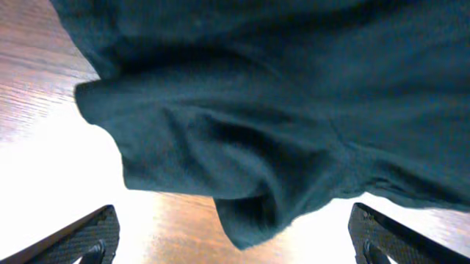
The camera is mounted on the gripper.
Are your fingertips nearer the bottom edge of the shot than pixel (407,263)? No.
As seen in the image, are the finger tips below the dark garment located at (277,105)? Yes.
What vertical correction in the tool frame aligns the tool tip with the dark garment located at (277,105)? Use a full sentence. The up/down offset of the dark garment located at (277,105) from the tool axis, in the gripper frame, is 3.0 cm up.
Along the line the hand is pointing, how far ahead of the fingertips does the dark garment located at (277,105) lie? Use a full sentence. Counting only the direction the gripper points, the dark garment located at (277,105) is ahead of the jaw tips by 4.6 cm.
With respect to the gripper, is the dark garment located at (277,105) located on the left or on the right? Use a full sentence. The lateral correction needed for the dark garment located at (277,105) is to the right.
